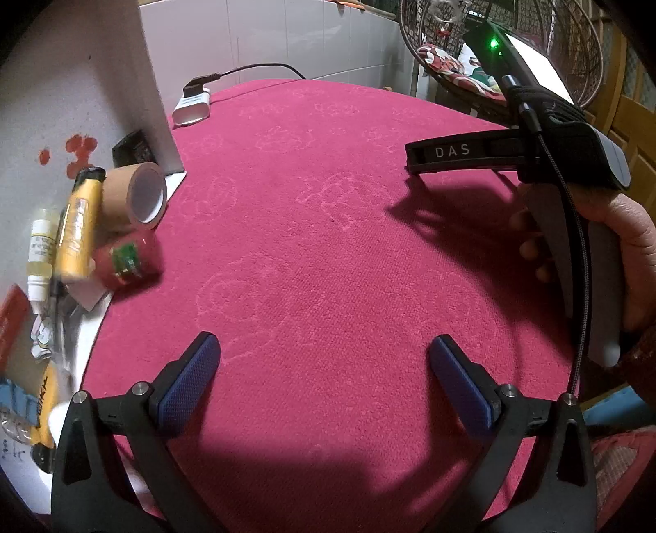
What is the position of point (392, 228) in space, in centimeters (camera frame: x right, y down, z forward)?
(4.3, -2.5, 15.7)

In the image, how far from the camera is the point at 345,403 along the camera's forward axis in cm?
9.8

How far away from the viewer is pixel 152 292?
0.418ft

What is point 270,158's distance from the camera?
209 mm

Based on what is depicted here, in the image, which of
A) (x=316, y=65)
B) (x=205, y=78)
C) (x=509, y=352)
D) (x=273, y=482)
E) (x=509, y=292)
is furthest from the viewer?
(x=316, y=65)

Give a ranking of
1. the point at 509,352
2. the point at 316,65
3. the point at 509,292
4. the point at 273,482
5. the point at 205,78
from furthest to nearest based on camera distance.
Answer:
1. the point at 316,65
2. the point at 205,78
3. the point at 509,292
4. the point at 509,352
5. the point at 273,482

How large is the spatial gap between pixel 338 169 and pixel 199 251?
125mm

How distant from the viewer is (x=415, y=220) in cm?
16.2

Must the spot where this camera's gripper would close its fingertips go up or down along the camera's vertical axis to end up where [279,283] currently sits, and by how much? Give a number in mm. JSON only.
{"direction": "up", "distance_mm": 26}

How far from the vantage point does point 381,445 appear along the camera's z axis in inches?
3.37

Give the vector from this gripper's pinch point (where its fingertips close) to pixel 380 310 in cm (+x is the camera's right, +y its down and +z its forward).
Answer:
(2.9, -1.4, -0.6)

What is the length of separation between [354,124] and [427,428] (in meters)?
0.29

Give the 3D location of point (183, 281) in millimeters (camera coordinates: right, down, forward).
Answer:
(-84, 8, 133)

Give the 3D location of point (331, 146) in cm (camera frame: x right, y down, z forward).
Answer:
(0.6, -11.6, 22.1)

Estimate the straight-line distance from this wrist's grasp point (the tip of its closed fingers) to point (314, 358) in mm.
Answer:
22

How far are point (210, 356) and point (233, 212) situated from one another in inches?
4.14

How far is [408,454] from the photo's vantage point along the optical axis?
8.2 cm

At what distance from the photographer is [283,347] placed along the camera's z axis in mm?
112

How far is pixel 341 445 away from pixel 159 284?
134 mm

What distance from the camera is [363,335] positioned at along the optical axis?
0.382ft

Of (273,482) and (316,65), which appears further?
(316,65)

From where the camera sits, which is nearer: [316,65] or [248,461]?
[248,461]

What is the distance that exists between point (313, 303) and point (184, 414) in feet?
0.26

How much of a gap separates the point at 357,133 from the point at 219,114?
21.5cm

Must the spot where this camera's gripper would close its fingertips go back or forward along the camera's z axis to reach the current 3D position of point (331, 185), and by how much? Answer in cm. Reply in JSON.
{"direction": "forward", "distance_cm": 5.3}

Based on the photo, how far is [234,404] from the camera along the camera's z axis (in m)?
0.10

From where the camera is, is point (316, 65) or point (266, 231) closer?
point (266, 231)
